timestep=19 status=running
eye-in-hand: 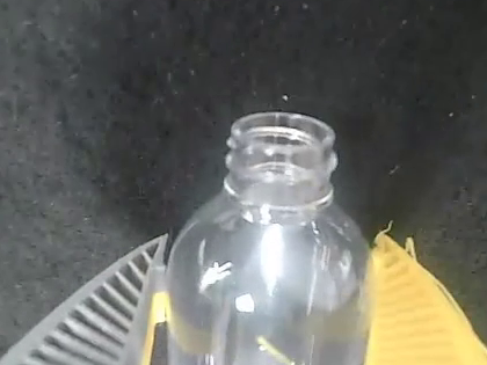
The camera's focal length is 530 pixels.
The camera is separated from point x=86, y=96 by 11 cm.
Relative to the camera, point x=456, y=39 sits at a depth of 11 cm.
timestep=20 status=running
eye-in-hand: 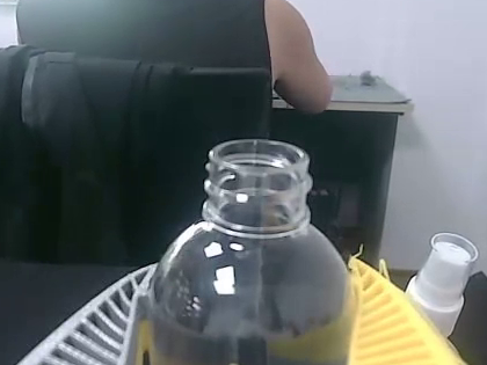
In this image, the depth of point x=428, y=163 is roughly 181 cm.
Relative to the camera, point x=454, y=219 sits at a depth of 184 cm.
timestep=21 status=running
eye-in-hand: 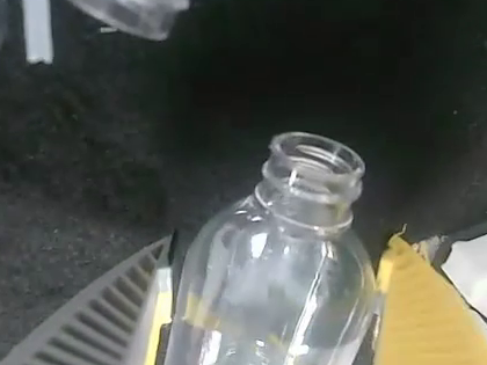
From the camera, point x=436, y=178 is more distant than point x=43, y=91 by 3 cm.
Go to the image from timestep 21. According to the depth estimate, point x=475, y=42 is 12 cm from the camera.
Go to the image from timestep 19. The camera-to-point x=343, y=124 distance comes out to 11 cm.
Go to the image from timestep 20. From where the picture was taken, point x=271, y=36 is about 80 cm away.
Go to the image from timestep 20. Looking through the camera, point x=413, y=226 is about 188 cm away.
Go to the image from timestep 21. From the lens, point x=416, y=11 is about 12 cm away.
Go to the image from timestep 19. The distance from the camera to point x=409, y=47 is 11 cm.
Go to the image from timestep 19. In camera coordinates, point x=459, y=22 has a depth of 10 cm.
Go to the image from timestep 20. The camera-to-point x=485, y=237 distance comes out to 174 cm.
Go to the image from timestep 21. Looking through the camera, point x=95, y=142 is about 12 cm away.
